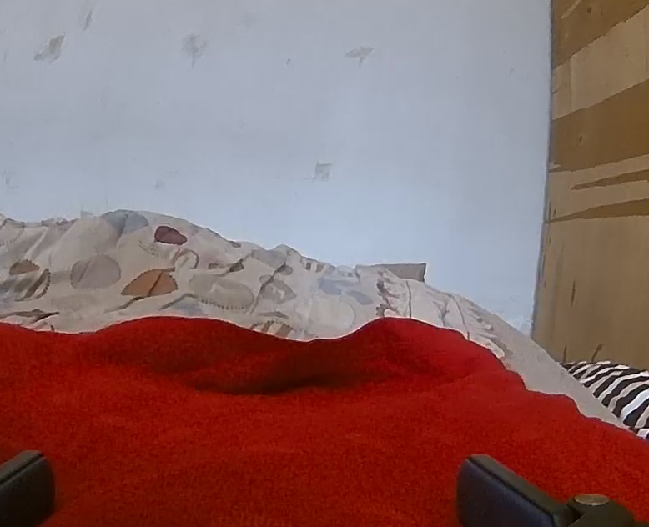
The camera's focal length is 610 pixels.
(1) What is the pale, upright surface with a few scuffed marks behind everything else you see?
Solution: It is a wall.
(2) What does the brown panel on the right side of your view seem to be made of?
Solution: Wood or wood-look board
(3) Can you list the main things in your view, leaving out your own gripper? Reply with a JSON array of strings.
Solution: ["red fabric", "patterned cream fabric", "pale wall", "brown panel", "black-and-white striped fabric"]
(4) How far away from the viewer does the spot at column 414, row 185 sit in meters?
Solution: 1.60 meters.
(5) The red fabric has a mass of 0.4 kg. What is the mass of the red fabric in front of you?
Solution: The red fabric has a mass of 0.4 kg.
